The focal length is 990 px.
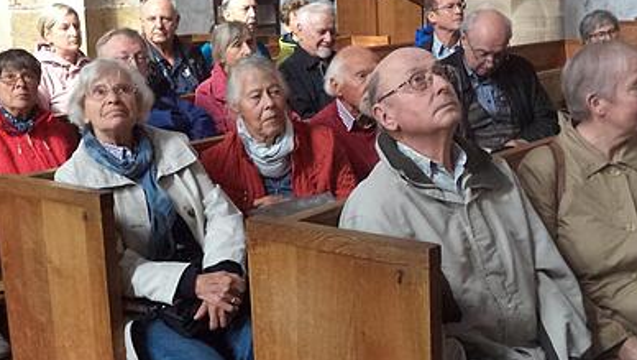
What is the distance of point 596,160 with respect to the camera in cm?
222

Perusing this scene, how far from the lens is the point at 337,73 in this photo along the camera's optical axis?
136 inches

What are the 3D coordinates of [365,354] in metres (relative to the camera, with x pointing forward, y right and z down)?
(1.73, 0.08, 0.30)

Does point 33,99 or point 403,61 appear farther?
point 33,99

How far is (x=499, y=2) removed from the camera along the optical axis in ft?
28.1

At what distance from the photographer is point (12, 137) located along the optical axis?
316 centimetres

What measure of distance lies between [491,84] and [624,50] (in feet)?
5.56

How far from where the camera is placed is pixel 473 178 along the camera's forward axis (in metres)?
2.01

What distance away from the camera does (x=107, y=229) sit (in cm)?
217

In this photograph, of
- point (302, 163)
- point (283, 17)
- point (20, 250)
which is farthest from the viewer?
point (283, 17)

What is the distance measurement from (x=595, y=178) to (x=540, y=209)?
0.16 metres

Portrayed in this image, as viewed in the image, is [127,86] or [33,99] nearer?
[127,86]

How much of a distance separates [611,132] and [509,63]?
185cm

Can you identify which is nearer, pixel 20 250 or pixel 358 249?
pixel 358 249

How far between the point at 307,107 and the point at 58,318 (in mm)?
2138

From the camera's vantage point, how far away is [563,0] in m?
8.83

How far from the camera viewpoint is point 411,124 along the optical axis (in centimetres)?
213

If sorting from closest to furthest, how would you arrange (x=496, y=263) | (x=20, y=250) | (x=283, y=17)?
1. (x=496, y=263)
2. (x=20, y=250)
3. (x=283, y=17)

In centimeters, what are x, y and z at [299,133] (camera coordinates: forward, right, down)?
(298, -6, -14)

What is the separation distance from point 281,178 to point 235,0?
2337 mm

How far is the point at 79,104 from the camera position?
262cm

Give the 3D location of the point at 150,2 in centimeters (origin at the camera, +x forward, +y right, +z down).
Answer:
(464, -78, -83)

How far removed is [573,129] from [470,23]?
1.74m
